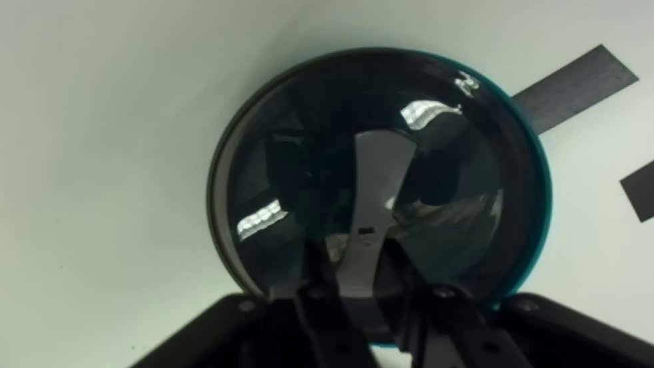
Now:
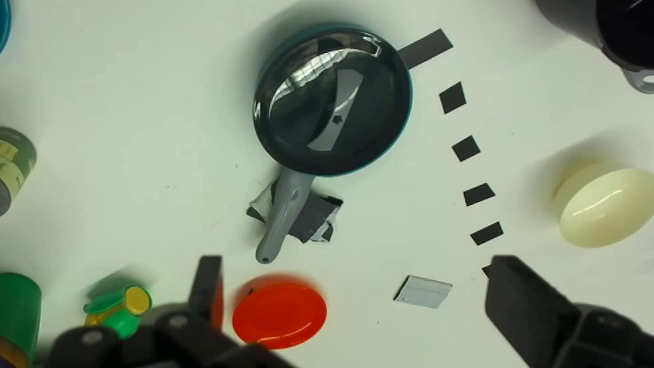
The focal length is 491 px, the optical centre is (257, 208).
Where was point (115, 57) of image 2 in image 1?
[32, 148]
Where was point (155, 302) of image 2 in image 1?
out of view
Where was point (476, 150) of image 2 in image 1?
out of view
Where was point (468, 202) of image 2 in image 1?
out of view
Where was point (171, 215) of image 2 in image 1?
out of view
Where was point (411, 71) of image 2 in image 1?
[539, 139]
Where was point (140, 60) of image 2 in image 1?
[66, 150]
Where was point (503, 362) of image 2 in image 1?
out of view
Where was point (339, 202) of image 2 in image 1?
out of view
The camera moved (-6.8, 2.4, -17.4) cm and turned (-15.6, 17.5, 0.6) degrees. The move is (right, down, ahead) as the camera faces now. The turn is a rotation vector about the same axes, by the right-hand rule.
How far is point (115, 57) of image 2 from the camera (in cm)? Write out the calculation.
In image 1: (32, 148)
Lens distortion: small
Without the rotation = (32, 148) rotated by (15.6, -17.5, -0.6) degrees = (-222, -26)
Disparity in x = -222 - 115 = -337 px
Pixels from centre = -222 - 257 = -479 px
Depth = (focal length * move right - pixels from centre * move ahead) / disparity = (491 * (-6.8) - (-479) * (-17.4)) / (-337) = (-3338.8 - 8334.6) / (-337) = -11673.4 / (-337) = 34.6 cm
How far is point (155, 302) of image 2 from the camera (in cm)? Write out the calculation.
In image 1: out of view, so can't triangulate
Depth ~ 49.0 cm
